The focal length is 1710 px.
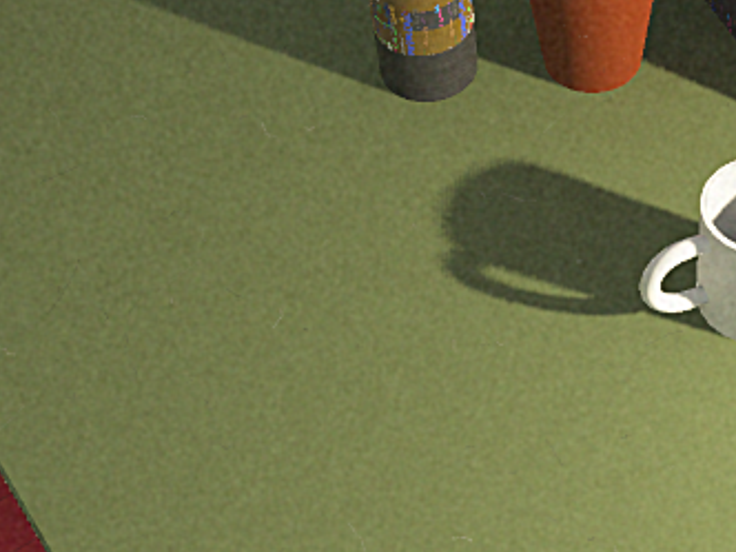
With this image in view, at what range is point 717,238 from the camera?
84.2 cm

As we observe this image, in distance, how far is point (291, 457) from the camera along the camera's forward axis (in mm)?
885

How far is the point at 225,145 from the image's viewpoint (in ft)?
3.352

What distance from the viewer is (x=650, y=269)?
857 mm

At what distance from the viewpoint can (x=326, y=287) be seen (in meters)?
0.949

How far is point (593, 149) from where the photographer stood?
0.987 m

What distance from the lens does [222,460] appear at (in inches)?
35.03
